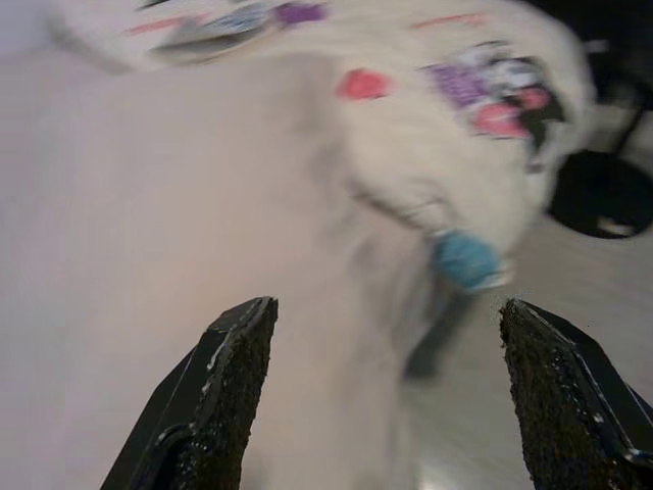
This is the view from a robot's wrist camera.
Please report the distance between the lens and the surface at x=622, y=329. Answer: 0.835 meters
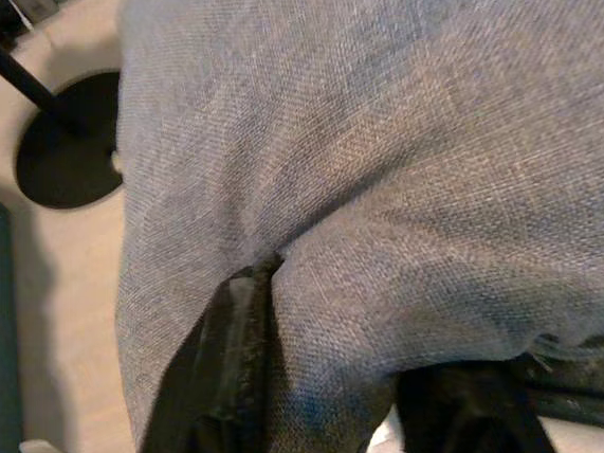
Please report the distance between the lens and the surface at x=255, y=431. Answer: 0.062 meters
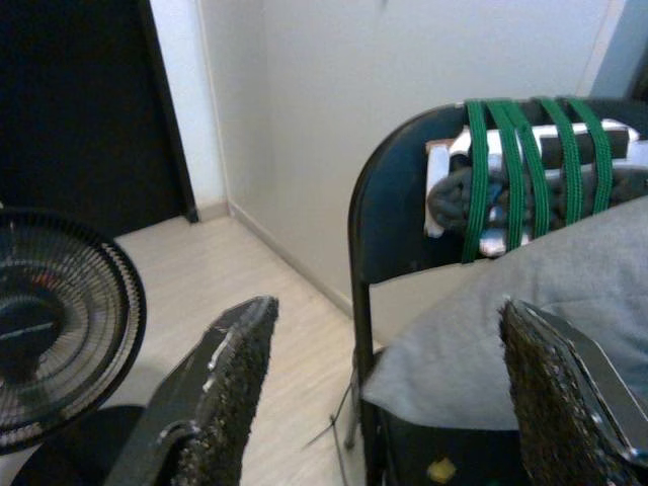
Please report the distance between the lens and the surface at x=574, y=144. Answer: 0.412 meters
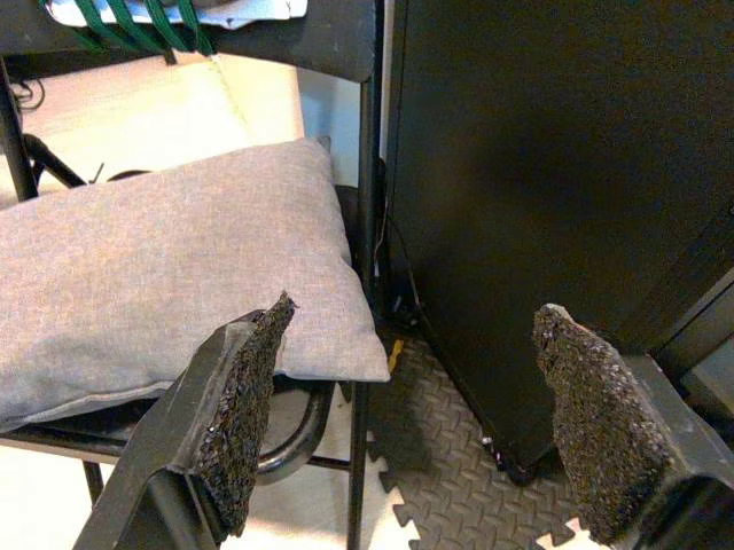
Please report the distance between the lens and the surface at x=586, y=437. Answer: 0.087 meters
